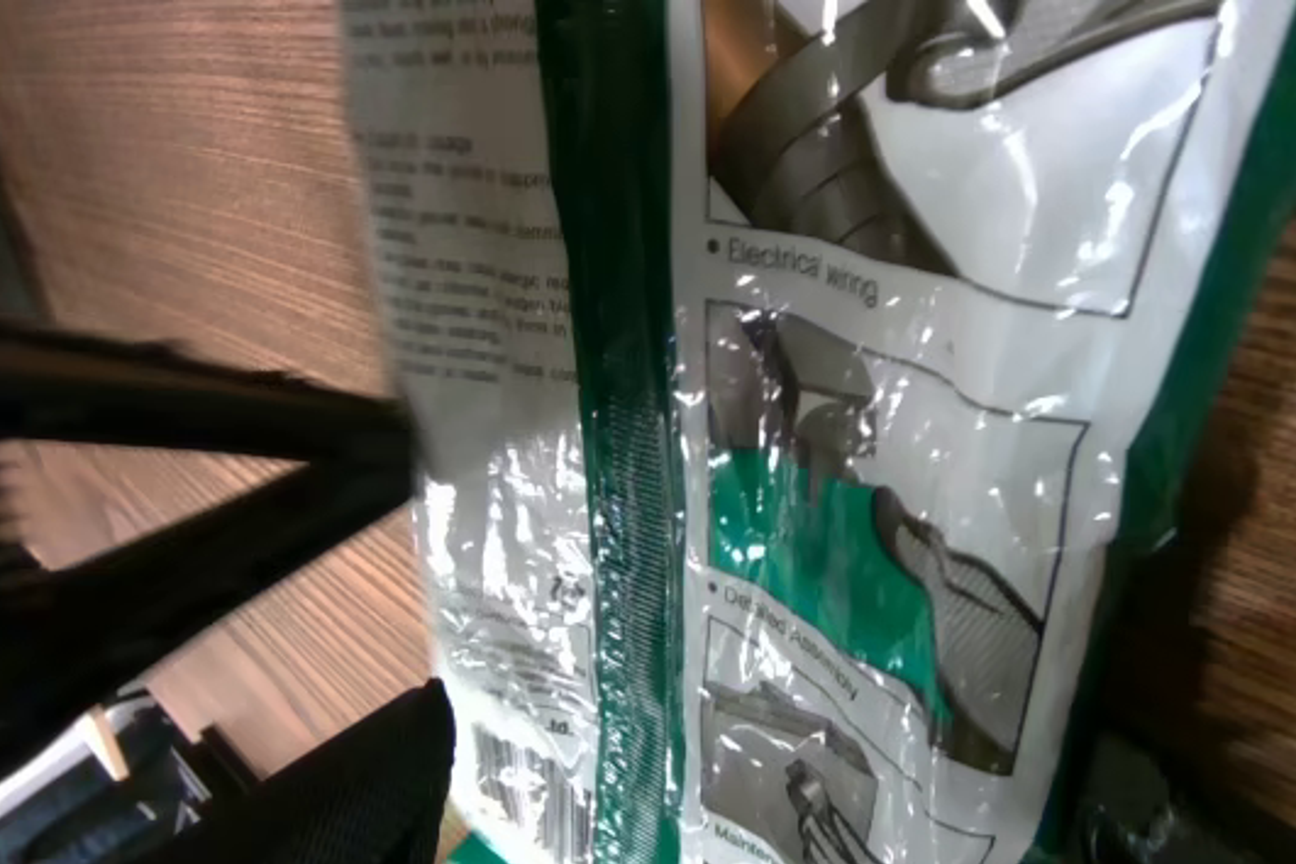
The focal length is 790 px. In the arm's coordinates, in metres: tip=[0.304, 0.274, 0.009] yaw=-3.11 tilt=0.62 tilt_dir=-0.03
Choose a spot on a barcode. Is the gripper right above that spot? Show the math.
Barcode: at (523, 779)
Where the gripper would land: (783, 695)
Gap right in the image ≈ -0.059 m
Gap up in the image ≈ -0.049 m
Image right, in the arm's axes = (cos(yaw), sin(yaw)) = (cos(-3.11), sin(-3.11)) = (-1.000, -0.032)
Image up, in the arm's axes = (-sin(yaw), cos(yaw)) = (0.032, -1.000)
Move = gap right · image right + gap up · image up = -0.059 · (-1.000, -0.032) + (-0.049) · (0.032, -1.000) = (0.057, 0.051) m
New position = tip + move = (0.304, 0.274) + (0.057, 0.051) = (0.361, 0.325) m
Length of the move = √(0.057² + 0.051²) = 0.076 m
Lined up (within 0.02 m)? 0.076 ≥ 0.02, so no
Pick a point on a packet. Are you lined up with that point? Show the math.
Packet: at (811, 423)
Where the gripper would land: (783, 695)
Gap right in the image ≈ 0.002 m
Gap up in the image ≈ 0.038 m
Image right, in the arm's axes = (cos(yaw), sin(yaw)) = (cos(-3.11), sin(-3.11)) = (-1.000, -0.032)
Image up, in the arm's axes = (-sin(yaw), cos(yaw)) = (0.032, -1.000)
Move = gap right · image right + gap up · image up = 0.002 · (-1.000, -0.032) + 0.038 · (0.032, -1.000) = (-0.001, -0.038) m
New position = tip + move = (0.304, 0.274) + (-0.001, -0.038) = (0.303, 0.236) m
Length of the move = √((-0.001)² + (-0.038)²) = 0.038 m
Lined up (within 0.02 m)? 0.038 ≥ 0.02, so no
